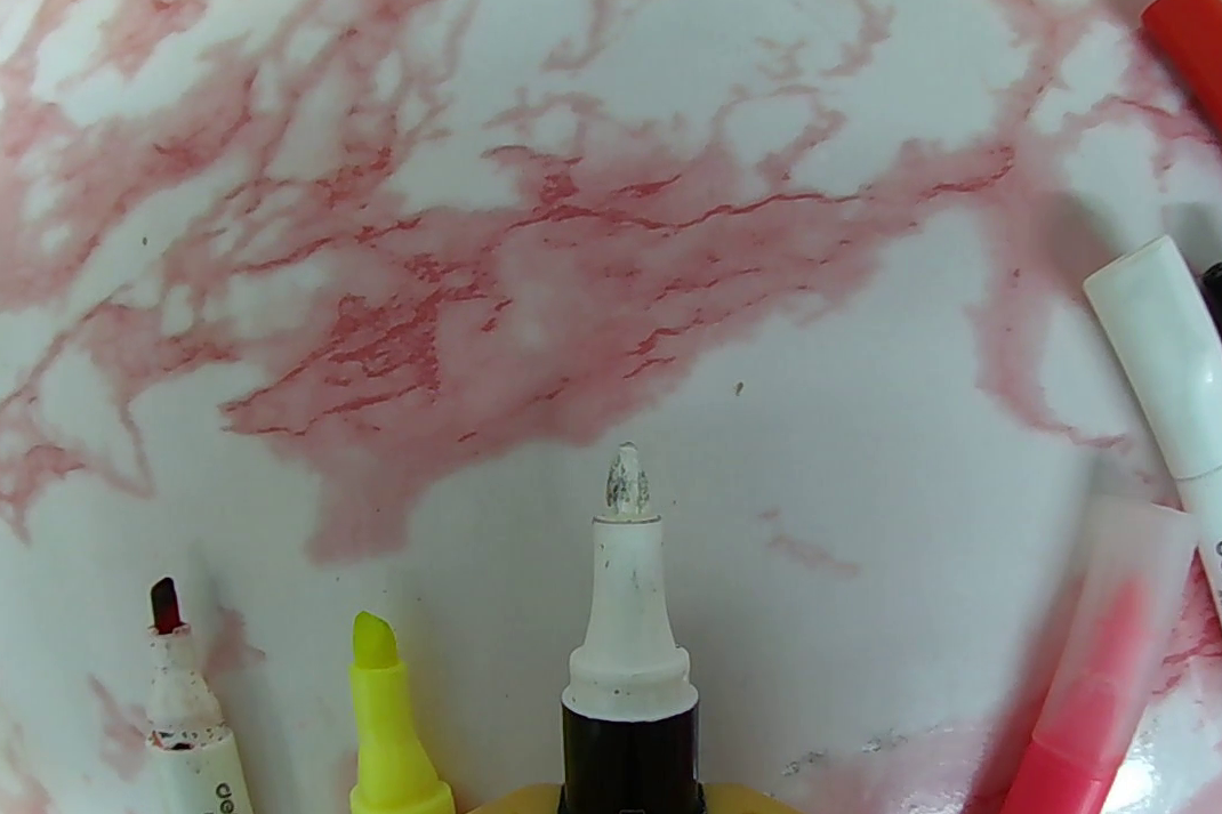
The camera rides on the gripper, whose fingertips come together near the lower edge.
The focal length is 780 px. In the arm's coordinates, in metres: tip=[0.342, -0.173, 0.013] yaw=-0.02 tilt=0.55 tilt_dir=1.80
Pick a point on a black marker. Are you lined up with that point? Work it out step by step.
Black marker: at (629, 728)
Where the gripper would land: (599, 769)
Offset right in the picture ≈ 0.007 m
Offset up in the picture ≈ 0.015 m
Picture right, in the arm's axes = (cos(yaw), sin(yaw)) = (cos(-0.02), sin(-0.02)) = (1.000, -0.020)
Picture up, in the arm's axes = (-sin(yaw), cos(yaw)) = (0.020, 1.000)
Move = offset right × picture right + offset up × picture up = 0.007 × (1.000, -0.020) + 0.015 × (0.020, 1.000) = (0.007, 0.015) m
Target = tip + move = (0.342, -0.173) + (0.007, 0.015) = (0.349, -0.158) m
Length of the move = √(0.007² + 0.015²) = 0.017 m
Lined up (within 0.02 m)? 0.017 < 0.02, so yes
